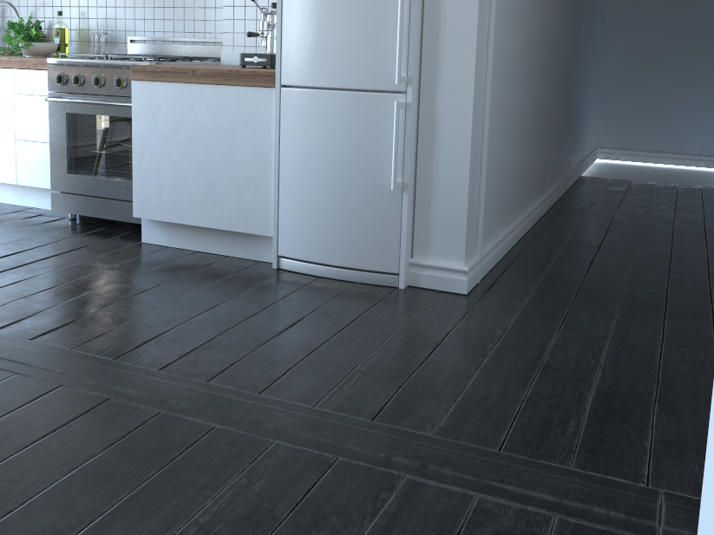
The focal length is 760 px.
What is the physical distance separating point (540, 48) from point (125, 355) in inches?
112

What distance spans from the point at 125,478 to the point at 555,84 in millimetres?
3840

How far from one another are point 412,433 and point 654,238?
108 inches

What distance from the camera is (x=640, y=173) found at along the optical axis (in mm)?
6766

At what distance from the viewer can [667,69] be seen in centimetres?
699

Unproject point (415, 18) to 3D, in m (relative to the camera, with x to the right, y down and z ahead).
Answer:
(0.23, -0.98, 2.91)

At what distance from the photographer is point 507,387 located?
7.68 feet

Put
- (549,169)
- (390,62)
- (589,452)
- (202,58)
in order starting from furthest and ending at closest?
(549,169), (202,58), (390,62), (589,452)

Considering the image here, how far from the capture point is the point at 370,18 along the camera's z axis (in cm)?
297

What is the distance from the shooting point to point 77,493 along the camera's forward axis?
1742mm

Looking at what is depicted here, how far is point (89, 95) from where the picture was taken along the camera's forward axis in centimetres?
387

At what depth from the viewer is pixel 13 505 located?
170 cm

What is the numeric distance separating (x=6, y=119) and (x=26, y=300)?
1.88m

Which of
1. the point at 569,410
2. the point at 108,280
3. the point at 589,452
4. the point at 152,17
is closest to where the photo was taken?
the point at 589,452

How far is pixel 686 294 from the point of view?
328 centimetres

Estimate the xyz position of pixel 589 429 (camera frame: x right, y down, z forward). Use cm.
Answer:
(62, 42, 211)

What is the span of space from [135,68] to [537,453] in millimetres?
2536

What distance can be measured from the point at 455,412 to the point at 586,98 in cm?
486

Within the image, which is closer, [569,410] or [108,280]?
[569,410]

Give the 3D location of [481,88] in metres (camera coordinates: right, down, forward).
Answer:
(0.51, -0.73, 3.07)

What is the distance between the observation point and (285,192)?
131 inches

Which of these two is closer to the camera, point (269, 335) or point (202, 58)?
point (269, 335)
